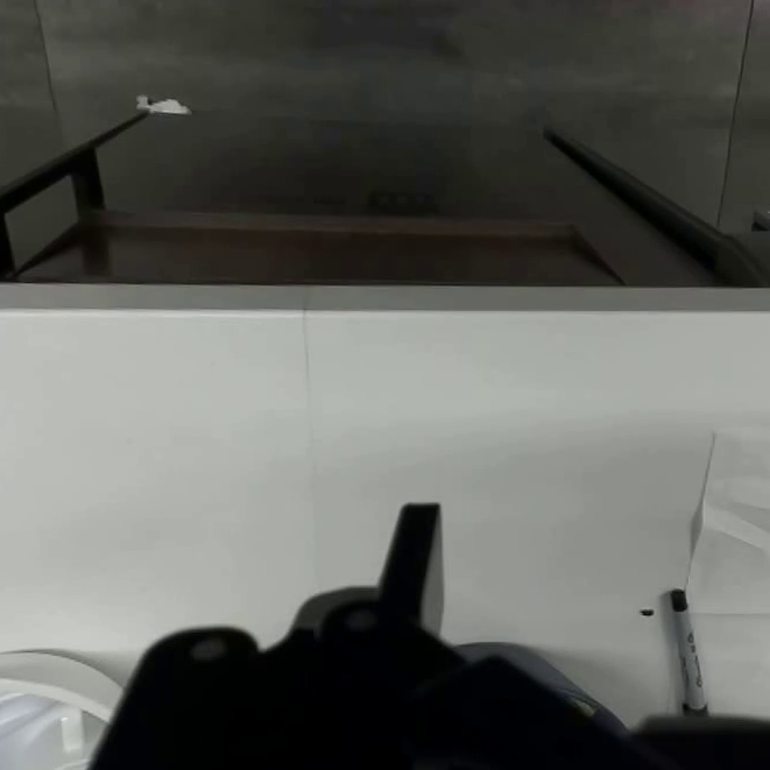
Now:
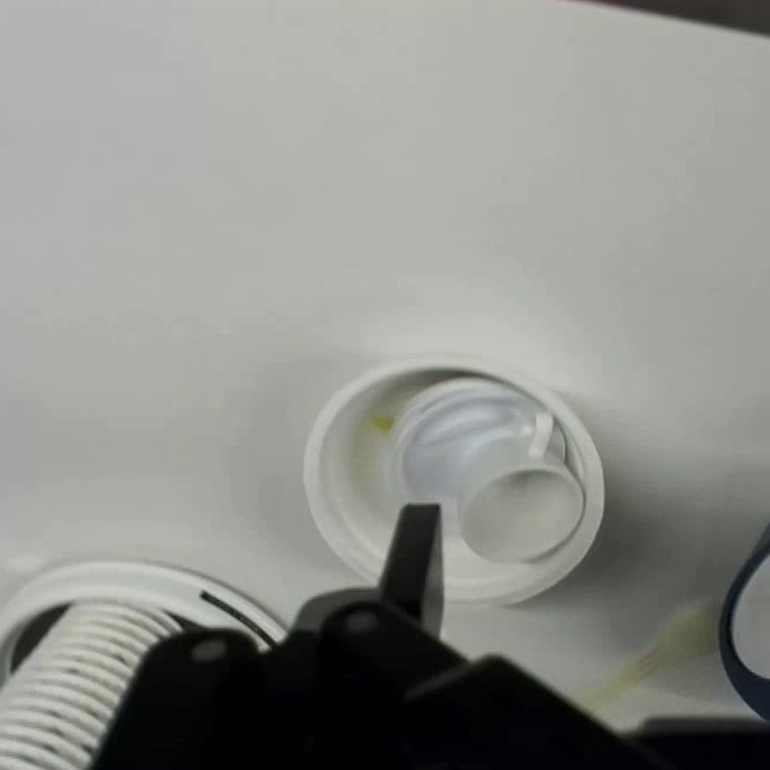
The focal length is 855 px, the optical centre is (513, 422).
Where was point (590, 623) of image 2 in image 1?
out of view
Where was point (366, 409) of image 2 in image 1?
out of view
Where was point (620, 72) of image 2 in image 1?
[53, 367]
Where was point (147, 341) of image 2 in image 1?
out of view
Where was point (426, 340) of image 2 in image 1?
out of view
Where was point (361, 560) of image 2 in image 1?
out of view
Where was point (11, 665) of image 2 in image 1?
out of view
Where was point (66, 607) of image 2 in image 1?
out of view
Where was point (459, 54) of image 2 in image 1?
out of view
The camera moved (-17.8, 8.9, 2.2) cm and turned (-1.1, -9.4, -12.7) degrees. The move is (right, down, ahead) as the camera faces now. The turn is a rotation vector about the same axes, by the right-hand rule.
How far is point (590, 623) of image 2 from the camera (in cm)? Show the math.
In image 1: out of view, so can't triangulate
Estimated depth ≈ 53.3 cm
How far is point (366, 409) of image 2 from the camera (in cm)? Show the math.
In image 1: out of view, so can't triangulate
Estimated depth ≈ 43.9 cm
